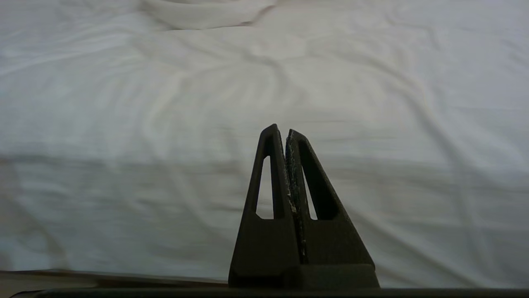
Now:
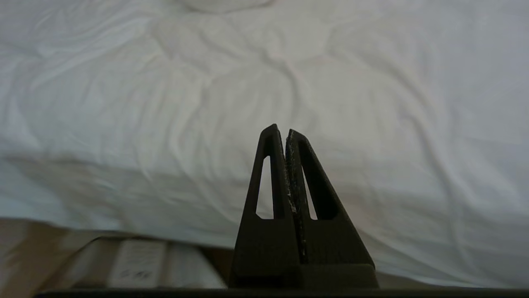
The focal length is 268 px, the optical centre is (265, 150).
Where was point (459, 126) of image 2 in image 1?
[447, 99]
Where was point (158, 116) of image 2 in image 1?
[131, 102]
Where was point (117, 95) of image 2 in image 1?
[87, 85]
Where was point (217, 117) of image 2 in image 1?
[198, 100]
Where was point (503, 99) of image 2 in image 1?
[480, 79]
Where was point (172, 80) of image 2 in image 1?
[150, 72]
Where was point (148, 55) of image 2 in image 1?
[126, 55]
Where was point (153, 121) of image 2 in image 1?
[126, 107]
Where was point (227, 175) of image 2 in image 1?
[208, 158]
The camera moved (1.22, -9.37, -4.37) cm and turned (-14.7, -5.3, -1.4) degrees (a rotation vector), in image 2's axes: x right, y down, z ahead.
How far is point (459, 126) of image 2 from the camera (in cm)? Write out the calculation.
Match in image 1: (447, 99)
Lens distortion: small
Corrected for the turn = (447, 99) rotated by (14.7, 5.3, 1.4) degrees = (507, 21)
Shift in y = 21 - 126 = -105 px
Pixels from centre = 21 - 150 = -129 px
Depth = (focal length × move down - pixels from centre × move ahead) / shift = (268 × (-9.37) - (-129) × (-4.37)) / (-105) = (-2511.16 - 563.73) / (-105) = -3074.89 / (-105) = 29.3 cm
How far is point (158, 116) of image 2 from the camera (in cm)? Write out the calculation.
Match in image 1: (131, 102)
Lens distortion: small
Corrected for the turn = (131, 102) rotated by (14.7, 5.3, 1.4) degrees = (153, 26)
Shift in y = 26 - 116 = -90 px
Pixels from centre = 26 - 150 = -124 px
Depth = (focal length × move down - pixels from centre × move ahead) / shift = (268 × (-9.37) - (-124) × (-4.37)) / (-90) = (-2511.16 - 541.88) / (-90) = -3053.04 / (-90) = 33.9 cm
